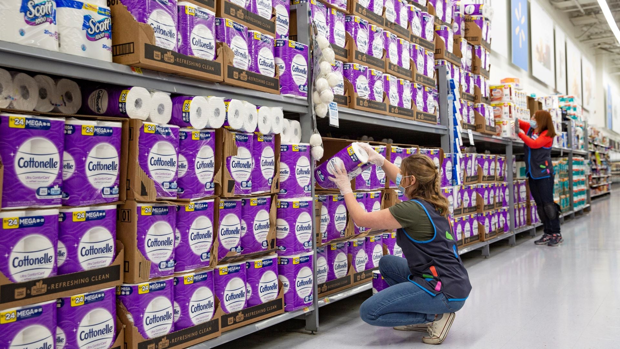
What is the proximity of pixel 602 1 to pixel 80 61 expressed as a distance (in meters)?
12.1

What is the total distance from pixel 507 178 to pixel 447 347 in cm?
425

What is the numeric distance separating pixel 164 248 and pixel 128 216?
19cm

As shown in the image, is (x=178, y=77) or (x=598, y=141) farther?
(x=598, y=141)

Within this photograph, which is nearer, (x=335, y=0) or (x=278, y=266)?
(x=278, y=266)

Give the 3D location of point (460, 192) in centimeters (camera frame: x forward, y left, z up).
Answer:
(487, -151, -18)

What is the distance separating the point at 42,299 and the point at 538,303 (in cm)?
308

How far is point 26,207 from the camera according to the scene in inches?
59.4

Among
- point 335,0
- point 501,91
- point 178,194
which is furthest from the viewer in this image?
point 501,91

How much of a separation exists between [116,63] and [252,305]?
49.7 inches

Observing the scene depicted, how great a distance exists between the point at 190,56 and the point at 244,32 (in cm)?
41

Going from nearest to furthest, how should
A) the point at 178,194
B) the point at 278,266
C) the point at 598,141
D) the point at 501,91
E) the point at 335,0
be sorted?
the point at 178,194 < the point at 278,266 < the point at 335,0 < the point at 501,91 < the point at 598,141

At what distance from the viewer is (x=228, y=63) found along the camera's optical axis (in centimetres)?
220

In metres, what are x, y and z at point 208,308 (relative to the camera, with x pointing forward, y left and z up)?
(2.09, 0.43, -0.58)

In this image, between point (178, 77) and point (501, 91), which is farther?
point (501, 91)

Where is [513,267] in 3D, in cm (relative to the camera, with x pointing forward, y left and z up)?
(473, -198, -90)

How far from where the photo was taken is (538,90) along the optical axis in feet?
39.8

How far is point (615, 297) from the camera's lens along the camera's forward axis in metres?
3.47

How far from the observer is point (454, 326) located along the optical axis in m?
2.90

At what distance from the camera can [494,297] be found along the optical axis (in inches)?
139

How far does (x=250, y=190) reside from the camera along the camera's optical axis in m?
2.31

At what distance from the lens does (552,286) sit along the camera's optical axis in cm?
386

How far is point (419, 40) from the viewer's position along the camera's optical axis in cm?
421
